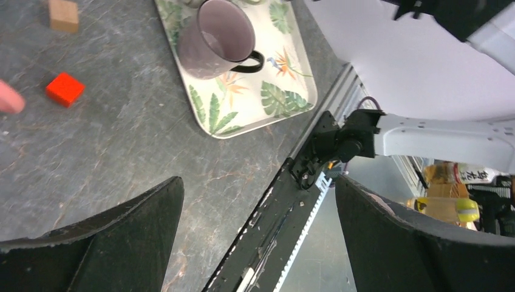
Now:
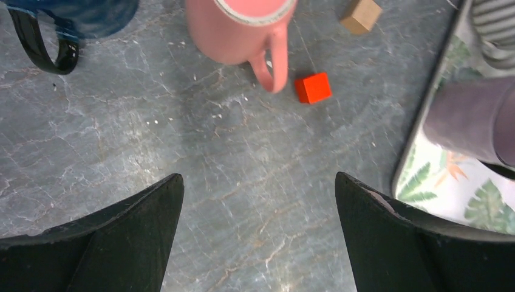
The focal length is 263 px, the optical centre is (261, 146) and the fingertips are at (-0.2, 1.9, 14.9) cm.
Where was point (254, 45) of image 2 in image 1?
out of view
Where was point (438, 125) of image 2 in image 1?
[189, 63]
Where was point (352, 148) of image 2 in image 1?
[146, 117]
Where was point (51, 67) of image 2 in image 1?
out of view
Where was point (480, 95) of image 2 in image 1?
[190, 29]
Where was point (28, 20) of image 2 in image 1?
out of view
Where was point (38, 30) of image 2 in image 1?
out of view
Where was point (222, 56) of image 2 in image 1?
out of view
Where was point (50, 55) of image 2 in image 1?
out of view
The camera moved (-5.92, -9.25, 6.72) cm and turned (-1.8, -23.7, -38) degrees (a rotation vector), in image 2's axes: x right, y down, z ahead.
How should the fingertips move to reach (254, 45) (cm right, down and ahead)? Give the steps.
Same point in image 1: out of view, so can't triangulate
Estimated depth ≈ 18.2 cm
Right of the camera = (x - centre x) * depth / focal length = (254 - 261) * 18.2 / 263 = -0.5 cm
Down from the camera = (y - centre y) * depth / focal length = (45 - 146) * 18.2 / 263 = -7.0 cm
From the fingertips = (right, down, depth) - fingertips = (-0.5, -7.0, 18.2) - (-0.2, 1.9, 14.9) = (-0.3, -8.9, 3.3) cm
If I closed now, would that point be between the fingertips? no
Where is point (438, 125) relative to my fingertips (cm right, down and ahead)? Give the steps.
Same point in image 1: (189, 63)
Lens distortion: small
Corrected for the turn = (189, 63) rotated by (1.8, 23.7, 38) degrees = (363, 61)
Disparity in x = 363 - 438 = -75 px
Pixels from centre = 363 - 261 = 102 px
Depth = (focal length * move right - pixels from centre * move ahead) / disparity = (263 * (-5.92) - 102 * 6.72) / (-75) = (-1556.96 - 685.44) / (-75) = -2242.4 / (-75) = 29.9 cm
Right of the camera ≈ 20.3 cm
Down from the camera ≈ -2.4 cm
From the fingertips = (right, down, depth) - fingertips = (20.3, -2.4, 29.9) - (-0.2, 1.9, 14.9) = (20.5, -4.3, 15.0) cm
If I closed now, would that point be between the fingertips? no
